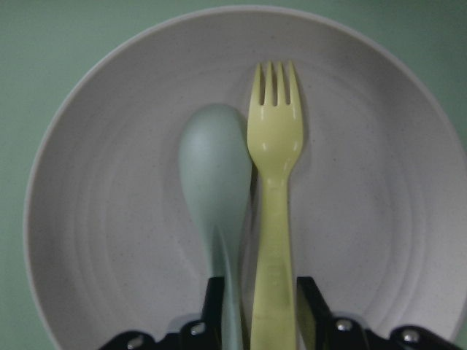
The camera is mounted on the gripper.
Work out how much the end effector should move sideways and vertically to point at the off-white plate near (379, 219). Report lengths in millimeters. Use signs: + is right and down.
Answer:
[+61, -35]
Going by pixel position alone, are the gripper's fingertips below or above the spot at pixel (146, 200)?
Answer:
Below
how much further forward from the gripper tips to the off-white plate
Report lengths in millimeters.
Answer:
14
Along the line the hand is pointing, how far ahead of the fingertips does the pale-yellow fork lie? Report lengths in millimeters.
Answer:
8
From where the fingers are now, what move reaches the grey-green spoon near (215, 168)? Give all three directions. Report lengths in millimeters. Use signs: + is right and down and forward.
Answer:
[-21, -62, +4]
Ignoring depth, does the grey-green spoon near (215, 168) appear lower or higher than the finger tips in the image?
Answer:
Higher
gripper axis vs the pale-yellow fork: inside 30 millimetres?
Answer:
No
